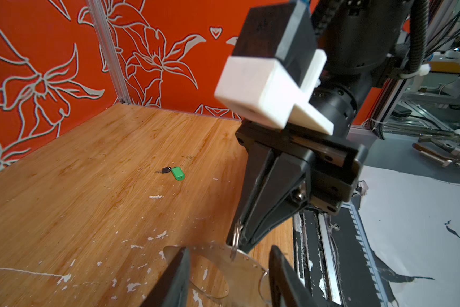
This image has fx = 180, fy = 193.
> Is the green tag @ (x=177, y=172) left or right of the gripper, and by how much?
Estimate: 0.126 m to the left.
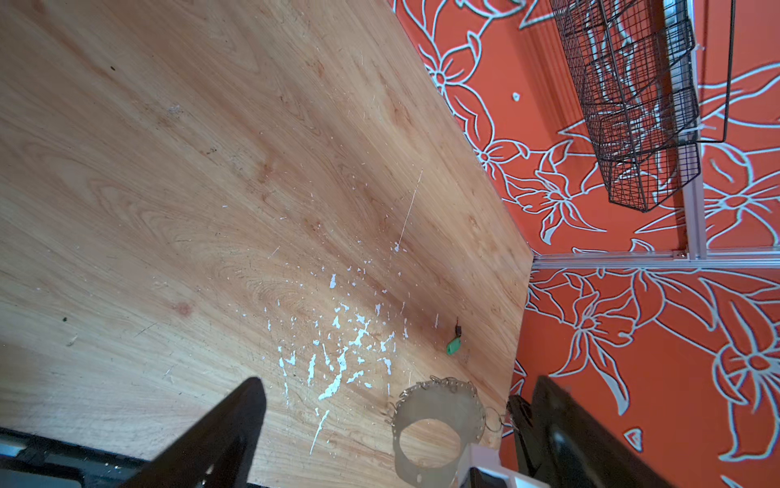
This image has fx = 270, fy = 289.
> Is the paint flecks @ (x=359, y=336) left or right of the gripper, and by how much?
Estimate: 0.055 m to the left.
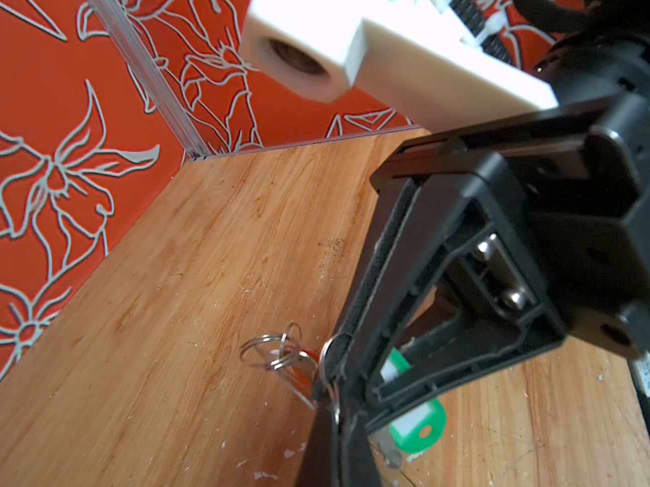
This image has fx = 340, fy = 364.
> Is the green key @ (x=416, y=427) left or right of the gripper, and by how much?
Estimate: 0.029 m to the right.
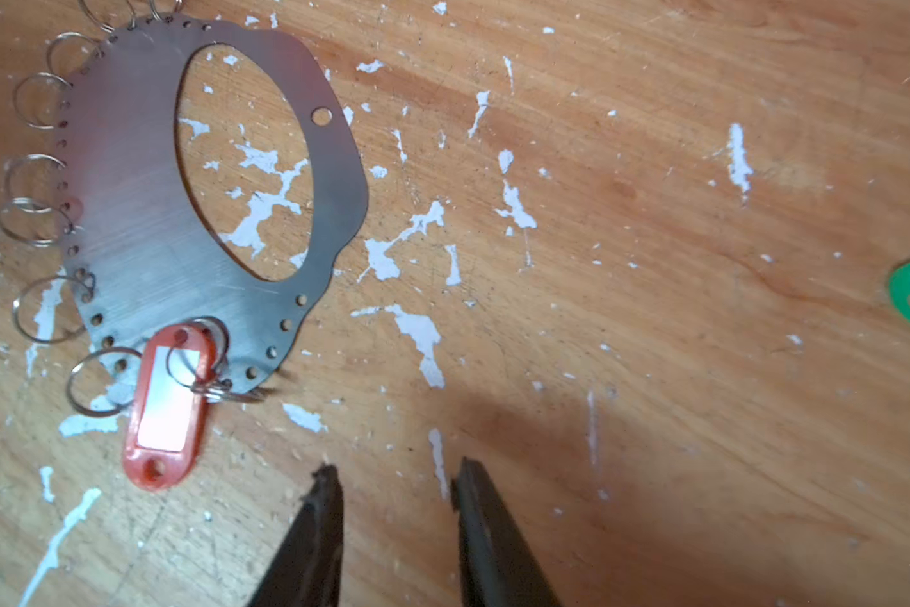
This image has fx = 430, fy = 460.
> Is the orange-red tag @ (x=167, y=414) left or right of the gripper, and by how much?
Estimate: 0.080 m to the left.
